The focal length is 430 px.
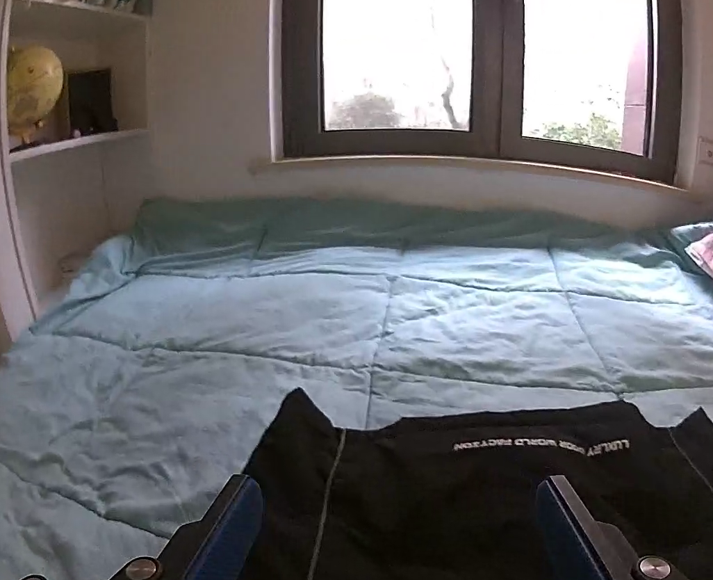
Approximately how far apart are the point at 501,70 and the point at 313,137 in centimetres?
59.7

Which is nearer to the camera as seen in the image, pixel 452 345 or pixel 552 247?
pixel 452 345

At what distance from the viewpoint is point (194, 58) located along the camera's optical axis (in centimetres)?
109.1

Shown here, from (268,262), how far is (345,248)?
19.3 cm

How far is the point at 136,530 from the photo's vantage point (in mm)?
340

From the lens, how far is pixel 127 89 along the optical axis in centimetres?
113.5

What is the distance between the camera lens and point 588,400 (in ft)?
1.735

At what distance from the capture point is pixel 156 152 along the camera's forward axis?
1.208 m

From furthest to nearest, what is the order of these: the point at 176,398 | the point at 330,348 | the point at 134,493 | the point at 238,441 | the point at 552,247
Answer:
the point at 552,247
the point at 330,348
the point at 176,398
the point at 238,441
the point at 134,493

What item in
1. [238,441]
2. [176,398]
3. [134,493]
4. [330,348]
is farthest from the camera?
[330,348]

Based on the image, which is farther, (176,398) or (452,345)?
(452,345)

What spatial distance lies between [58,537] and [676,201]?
1567mm

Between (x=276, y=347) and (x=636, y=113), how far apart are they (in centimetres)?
131.0

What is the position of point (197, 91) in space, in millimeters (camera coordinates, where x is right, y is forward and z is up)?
(-483, 1129, 606)

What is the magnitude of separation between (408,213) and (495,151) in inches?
14.10

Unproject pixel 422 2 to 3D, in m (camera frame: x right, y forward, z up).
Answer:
(0.167, 1.077, 0.882)

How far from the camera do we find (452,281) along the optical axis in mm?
905

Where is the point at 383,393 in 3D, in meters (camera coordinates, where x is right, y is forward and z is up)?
(0.035, 0.562, -0.139)

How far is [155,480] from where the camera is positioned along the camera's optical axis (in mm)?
406

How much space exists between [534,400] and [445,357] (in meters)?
0.156

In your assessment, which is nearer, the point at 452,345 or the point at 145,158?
the point at 452,345

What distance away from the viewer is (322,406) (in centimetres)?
53.9

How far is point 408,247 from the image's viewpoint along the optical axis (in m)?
1.076
